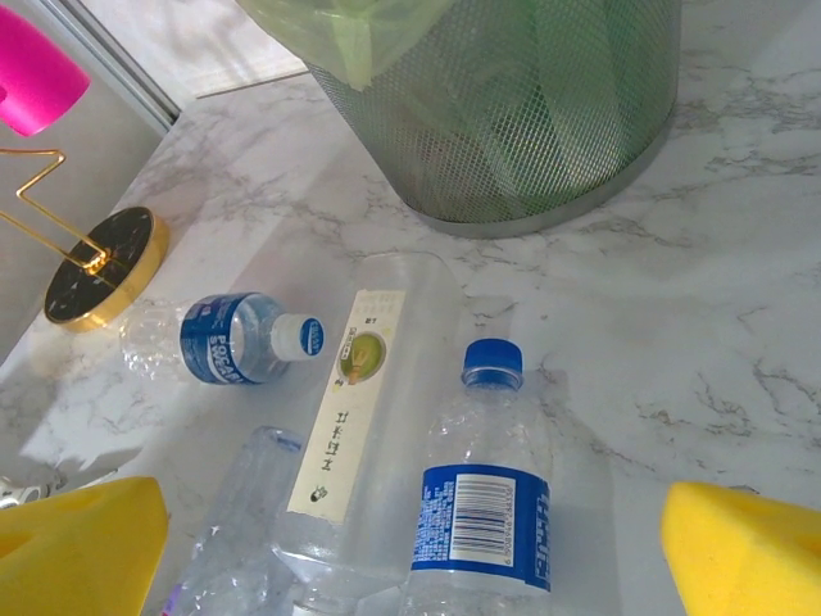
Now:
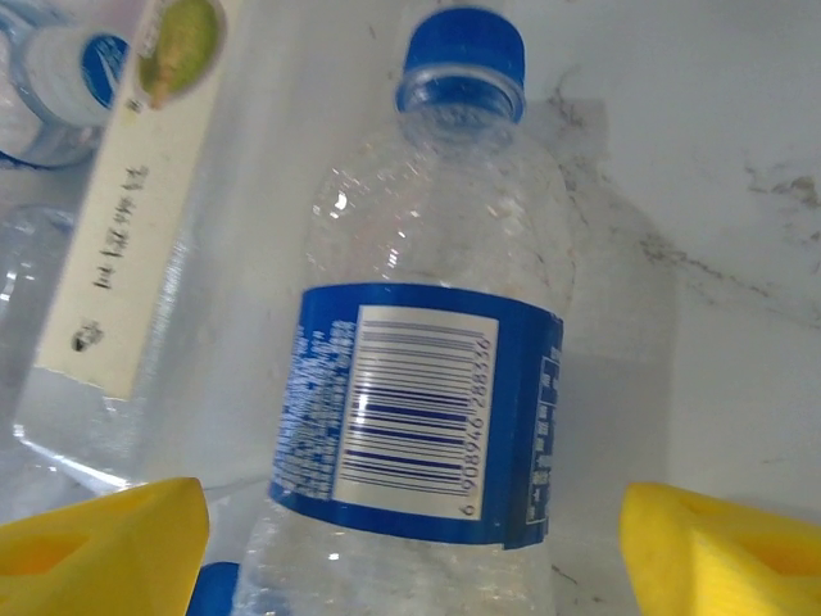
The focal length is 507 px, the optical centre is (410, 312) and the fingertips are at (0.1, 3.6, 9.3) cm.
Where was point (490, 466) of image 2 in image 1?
[516, 542]
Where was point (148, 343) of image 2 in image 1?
[352, 496]
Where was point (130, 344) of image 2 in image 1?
[342, 497]
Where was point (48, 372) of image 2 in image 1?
[296, 513]
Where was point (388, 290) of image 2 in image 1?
[468, 467]
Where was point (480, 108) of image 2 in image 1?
[502, 385]
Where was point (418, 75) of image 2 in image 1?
[472, 369]
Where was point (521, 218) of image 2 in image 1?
[522, 436]
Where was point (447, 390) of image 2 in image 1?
[495, 509]
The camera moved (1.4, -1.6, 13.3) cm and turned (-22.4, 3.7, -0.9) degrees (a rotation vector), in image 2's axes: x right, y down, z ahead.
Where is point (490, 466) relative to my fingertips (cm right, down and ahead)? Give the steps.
Match in image 1: (516, 542)
Lens distortion: small
Corrected for the turn = (516, 542) rotated by (22.4, -3.7, 0.9) degrees = (472, 330)
Parallax in y = 330 - 466 = -136 px
Pixels from centre = 330 - 312 = 18 px
Depth = (focal length * move down - pixels from centre * move ahead) / parallax = (507 * (-1.6) - 18 * 13.3) / (-136) = (-811.2 - 239.4) / (-136) = -1050.6 / (-136) = 7.7 cm
Right of the camera = (x - centre x) * depth / focal length = (490 - 410) * 7.7 / 507 = 1.2 cm
Down from the camera = (y - centre y) * depth / focal length = (466 - 312) * 7.7 / 507 = 2.3 cm
From the fingertips = (right, down, depth) - fingertips = (1.2, 2.3, 7.7) - (0.1, 3.6, 9.3) = (1.1, -1.3, -1.6) cm
Between the fingers? maybe
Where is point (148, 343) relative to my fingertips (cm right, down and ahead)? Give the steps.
Match in image 1: (352, 496)
Lens distortion: small
Corrected for the turn = (352, 496) rotated by (22.4, -3.7, 0.9) degrees = (321, 290)
Parallax in x = 321 - 148 = 173 px
Pixels from centre = 321 - 410 = -89 px
Depth = (focal length * move right - pixels from centre * move ahead) / parallax = (507 * 1.4 - (-89) * 13.3) / 173 = (709.8 - (-1183.7)) / 173 = 1893.5 / 173 = 10.9 cm
Right of the camera = (x - centre x) * depth / focal length = (148 - 410) * 10.9 / 507 = -5.6 cm
Down from the camera = (y - centre y) * depth / focal length = (343 - 312) * 10.9 / 507 = 0.7 cm
From the fingertips = (right, down, depth) - fingertips = (-5.6, 0.7, 10.9) - (0.1, 3.6, 9.3) = (-5.7, -2.9, 1.6) cm
Between the fingers? no
